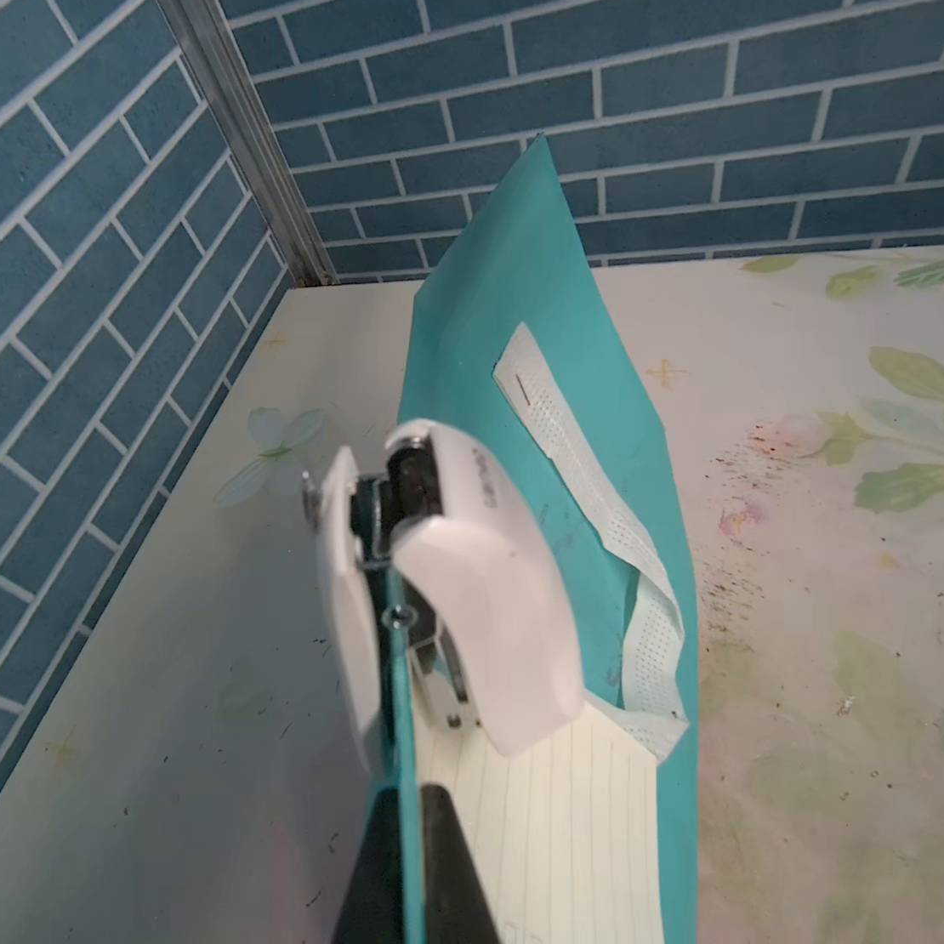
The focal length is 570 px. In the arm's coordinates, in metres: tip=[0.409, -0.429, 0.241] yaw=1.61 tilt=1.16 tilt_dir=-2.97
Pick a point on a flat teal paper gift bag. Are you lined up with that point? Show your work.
Flat teal paper gift bag: at (497, 303)
Where the gripper would land if lowered straight down: (412, 795)
Gap right in the image ≈ 0.025 m
Gap up in the image ≈ 0.131 m
Image right, in the arm's axes = (cos(yaw), sin(yaw)) = (cos(1.61), sin(1.61)) = (-0.039, 0.999)
Image up, in the arm's axes = (-sin(yaw), cos(yaw)) = (-0.999, -0.039)
Move = gap right × image right + gap up × image up = 0.025 × (-0.039, 0.999) + 0.131 × (-0.999, -0.039) = (-0.132, 0.020) m
New position = tip + move = (0.409, -0.429) + (-0.132, 0.020) = (0.277, -0.409) m
Length of the move = √((-0.132)² + 0.020²) = 0.134 m
Lined up (within 0.02 m)? 0.134 ≥ 0.02, so no
